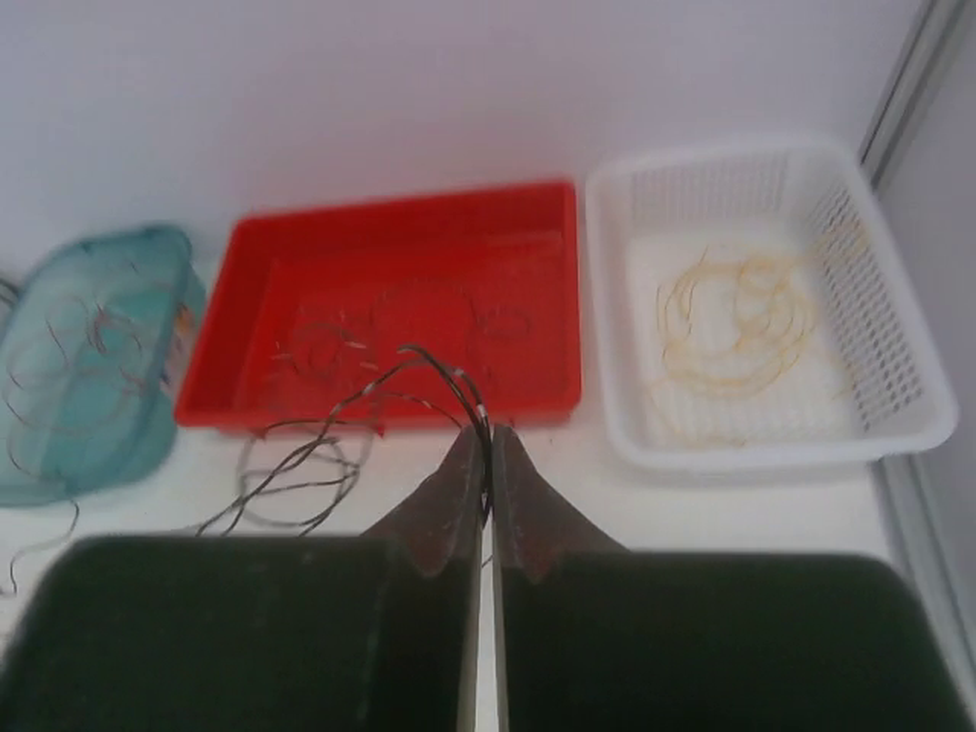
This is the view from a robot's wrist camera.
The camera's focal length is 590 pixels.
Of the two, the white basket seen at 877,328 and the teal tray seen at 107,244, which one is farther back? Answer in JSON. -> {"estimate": "teal tray"}
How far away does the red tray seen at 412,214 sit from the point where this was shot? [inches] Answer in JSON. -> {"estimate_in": 28.6}
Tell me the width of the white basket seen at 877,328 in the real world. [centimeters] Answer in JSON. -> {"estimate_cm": 27.8}
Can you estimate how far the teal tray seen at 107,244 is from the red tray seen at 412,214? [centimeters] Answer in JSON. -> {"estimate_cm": 43.3}
